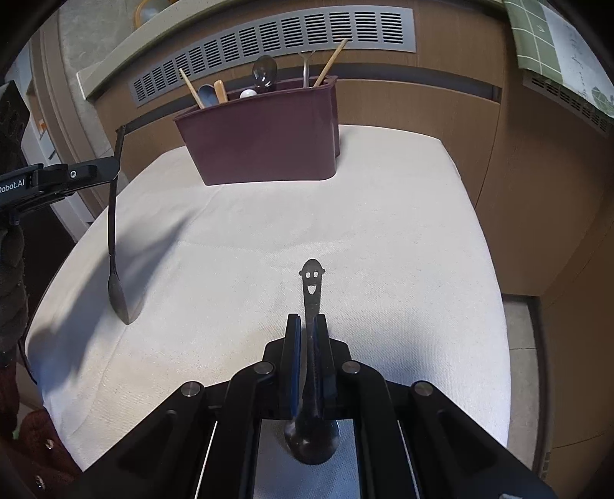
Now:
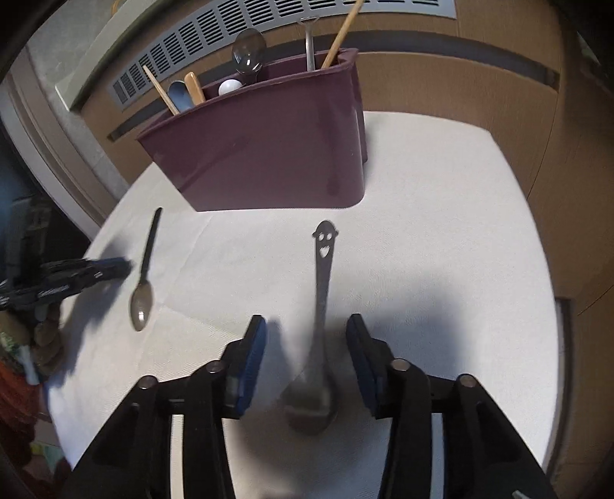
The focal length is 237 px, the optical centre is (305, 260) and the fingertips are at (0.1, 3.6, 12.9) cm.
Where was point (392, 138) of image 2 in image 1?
[360, 143]
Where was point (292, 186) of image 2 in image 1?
[284, 164]
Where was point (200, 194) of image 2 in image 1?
[215, 170]
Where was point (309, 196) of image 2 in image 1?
[294, 174]
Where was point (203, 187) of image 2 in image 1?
[219, 163]
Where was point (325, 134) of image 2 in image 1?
[309, 132]
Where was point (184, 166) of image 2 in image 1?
[205, 147]
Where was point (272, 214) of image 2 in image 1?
[267, 185]
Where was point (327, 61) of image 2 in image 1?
[317, 83]
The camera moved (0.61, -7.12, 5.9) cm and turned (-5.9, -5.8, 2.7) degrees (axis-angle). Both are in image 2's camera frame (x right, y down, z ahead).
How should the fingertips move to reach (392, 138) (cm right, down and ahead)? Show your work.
Same point in image 1: (360, 143)
Lens distortion: large, but it mostly cancels out here
Without the rotation = (360, 143) rotated by (5.9, 5.8, -2.7) degrees = (383, 103)
Disparity in y = 103 − 138 = -35 px
Pixels from centre = 103 − 260 = -157 px
Depth = (focal length × move down − pixels from centre × move ahead) ÷ disparity = (237 × (-7.12) − (-157) × 5.9) ÷ (-35) = (-1687.44 − (-926.3)) ÷ (-35) = -761.14 ÷ (-35) = 21.7 cm
Right of the camera ≈ 9.3 cm
Down from the camera ≈ -13.0 cm
From the fingertips = (right, down, depth) − fingertips = (9.3, -13.0, 21.7) − (0.1, 3.6, 12.9) = (9.2, -16.6, 8.8) cm
Is that point where the fingertips would close? no
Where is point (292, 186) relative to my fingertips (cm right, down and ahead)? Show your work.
Same point in image 1: (284, 164)
Lens distortion: too large to triangulate
Estimated depth ≈ 16.6 cm
Right of the camera ≈ -1.0 cm
Down from the camera ≈ -5.4 cm
From the fingertips = (right, down, depth) − fingertips = (-1.0, -5.4, 16.6) − (0.1, 3.6, 12.9) = (-1.1, -9.0, 3.7) cm
Is that point where the fingertips would close? no
